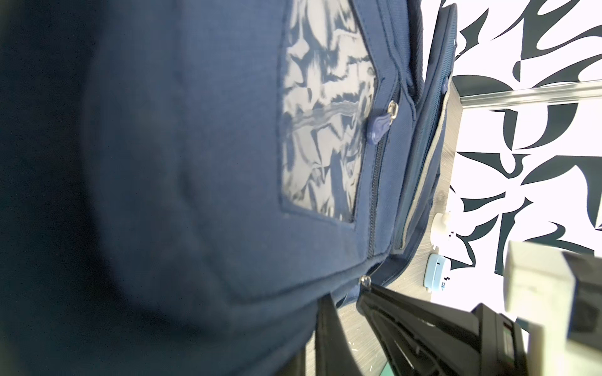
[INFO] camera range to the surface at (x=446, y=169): 63 cm
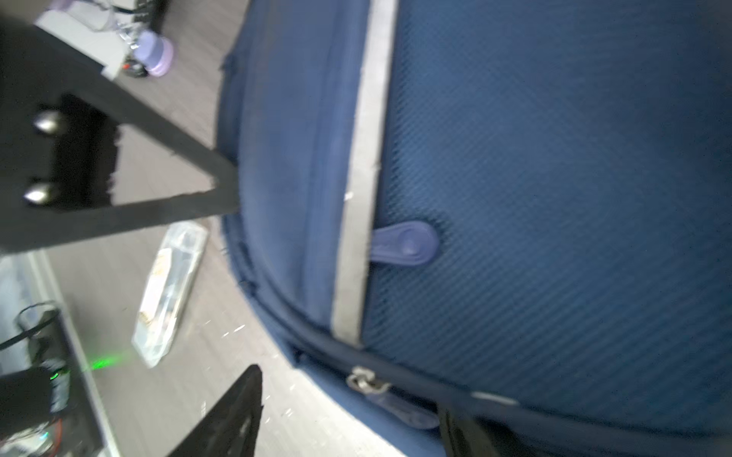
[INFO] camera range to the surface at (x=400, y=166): 8 cm
